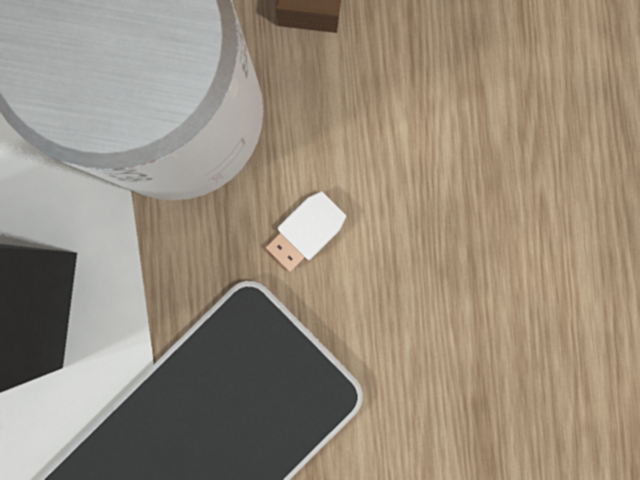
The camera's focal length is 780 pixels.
How far off is the can at pixel x=133, y=90 from whoever took this picture? Tell me briefly.
Depth: 22 centimetres.
the depth at the plug at pixel x=306, y=230? Answer in a sentence.
It's about 32 centimetres away.
Say how much deeper the point at x=299, y=25 sits than the point at x=147, y=137. Answer in a sentence.
It's 11 centimetres farther away.
What's the camera depth reading for the point at x=219, y=155? Tell me briefly.
27 centimetres, roughly.
How far is the point at x=157, y=274 from where the picture was taken? Tell me briefly.
33 centimetres from the camera.
Please tell me the depth of the point at x=196, y=109 as seen from the camera. Answer in a sentence.
The depth is 22 centimetres.
please estimate depth for the point at x=86, y=93
Tell me briefly.
22 centimetres from the camera.
